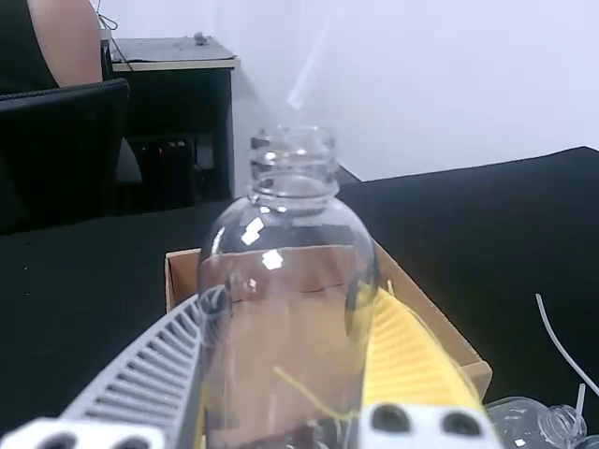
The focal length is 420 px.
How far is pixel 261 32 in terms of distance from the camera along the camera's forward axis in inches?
61.62

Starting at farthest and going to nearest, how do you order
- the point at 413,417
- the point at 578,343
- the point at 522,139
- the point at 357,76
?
the point at 357,76
the point at 522,139
the point at 578,343
the point at 413,417

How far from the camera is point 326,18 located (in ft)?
4.196

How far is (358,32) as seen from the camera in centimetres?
117.3

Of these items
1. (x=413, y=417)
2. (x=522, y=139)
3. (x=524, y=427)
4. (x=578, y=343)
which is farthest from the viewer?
(x=522, y=139)

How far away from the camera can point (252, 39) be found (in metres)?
1.626

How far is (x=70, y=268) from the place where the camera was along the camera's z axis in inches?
15.63

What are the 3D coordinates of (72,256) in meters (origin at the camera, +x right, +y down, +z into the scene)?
(-0.209, 0.036, 0.413)

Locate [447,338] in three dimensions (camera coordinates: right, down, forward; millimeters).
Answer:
(98, 74, 265)

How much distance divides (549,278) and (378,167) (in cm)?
88.4

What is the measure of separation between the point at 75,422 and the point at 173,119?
1630mm

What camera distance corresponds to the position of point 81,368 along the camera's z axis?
29.3 cm

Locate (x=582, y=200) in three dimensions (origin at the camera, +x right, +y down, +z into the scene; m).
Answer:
(0.366, -0.023, 0.533)

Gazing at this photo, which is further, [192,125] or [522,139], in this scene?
[192,125]

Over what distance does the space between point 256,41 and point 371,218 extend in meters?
1.321

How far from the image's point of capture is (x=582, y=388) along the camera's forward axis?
0.281 metres

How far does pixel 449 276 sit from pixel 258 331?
13.15 inches

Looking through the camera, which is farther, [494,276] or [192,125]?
[192,125]

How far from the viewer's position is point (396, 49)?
1059 millimetres

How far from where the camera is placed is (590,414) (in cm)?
26.6

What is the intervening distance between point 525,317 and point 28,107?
23.54 inches

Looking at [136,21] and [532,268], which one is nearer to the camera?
[532,268]

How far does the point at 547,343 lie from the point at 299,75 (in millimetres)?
1327
